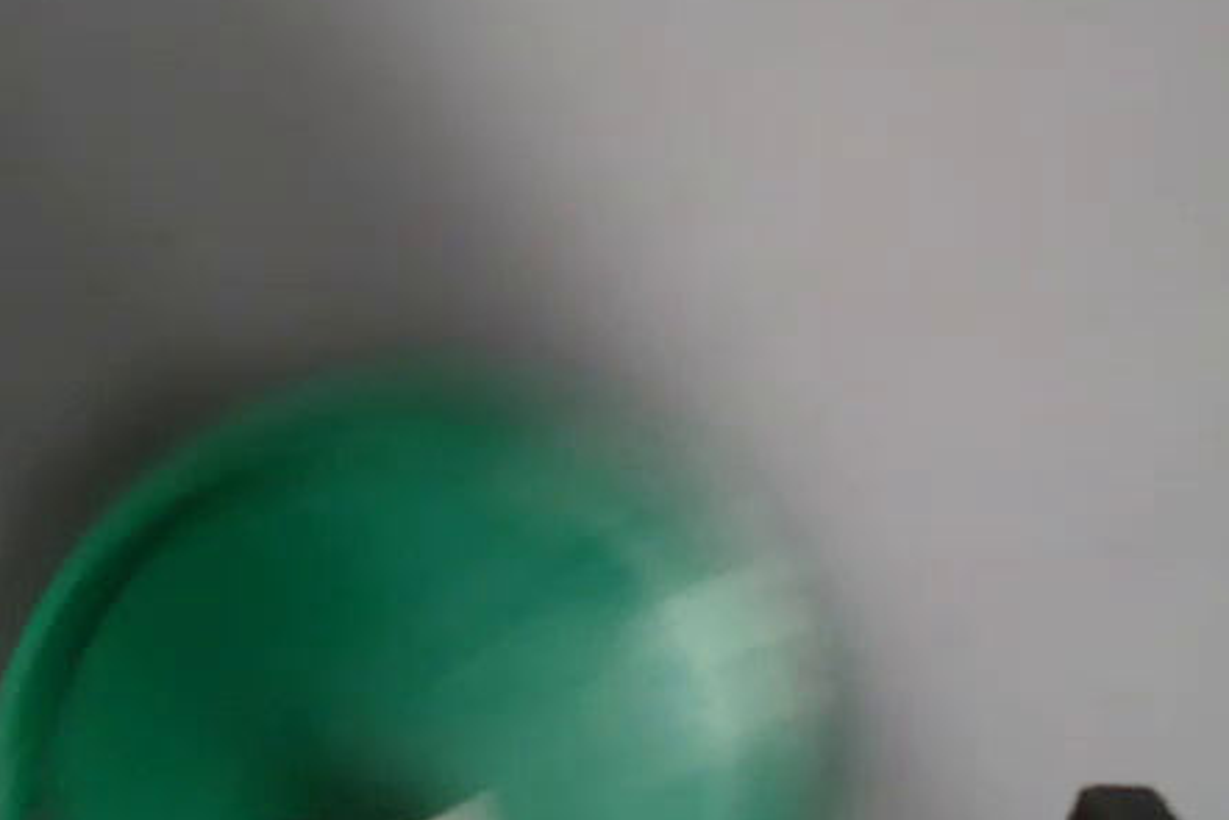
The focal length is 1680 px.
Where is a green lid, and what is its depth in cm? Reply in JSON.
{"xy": [285, 635], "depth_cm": 17.1}
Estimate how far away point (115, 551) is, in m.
0.165
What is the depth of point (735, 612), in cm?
17.6
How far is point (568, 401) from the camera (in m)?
0.168
